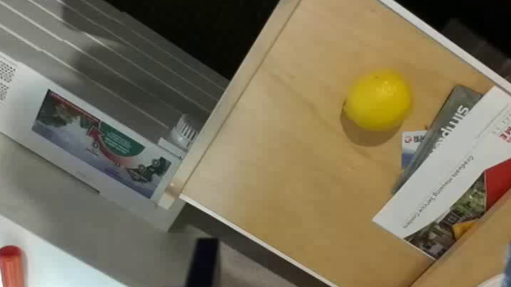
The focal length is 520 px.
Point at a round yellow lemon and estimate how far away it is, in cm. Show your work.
Location: (379, 100)
Opposite edges: (359, 128), (399, 73)
Size in pixels = √((399 − 359)² + (128 − 73)²) = 68 px
Real size ≈ 7.3 cm
Distance from the camera = focal length × real size ÷ size in pixels = 520 × 7.3 ÷ 68 = 55.8 cm
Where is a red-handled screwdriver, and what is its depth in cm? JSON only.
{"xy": [11, 276], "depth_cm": 65.7}
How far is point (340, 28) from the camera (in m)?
0.594
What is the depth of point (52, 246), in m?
0.662
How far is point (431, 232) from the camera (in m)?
0.692
